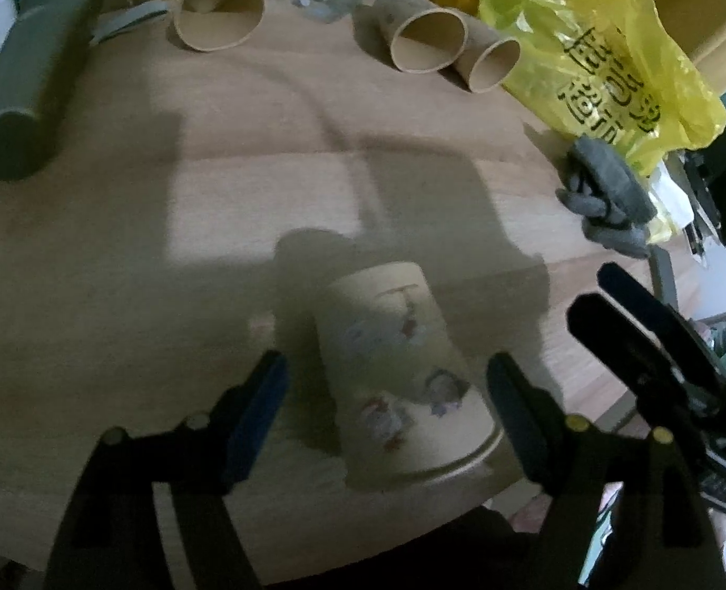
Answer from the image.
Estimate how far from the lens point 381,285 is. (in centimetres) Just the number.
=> 13.4
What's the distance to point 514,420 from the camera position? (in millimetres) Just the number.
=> 86
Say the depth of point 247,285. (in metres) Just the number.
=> 0.155
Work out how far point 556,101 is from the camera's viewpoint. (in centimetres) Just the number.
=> 26.7
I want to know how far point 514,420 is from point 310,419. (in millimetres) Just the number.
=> 98
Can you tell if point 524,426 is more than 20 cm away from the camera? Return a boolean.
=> False
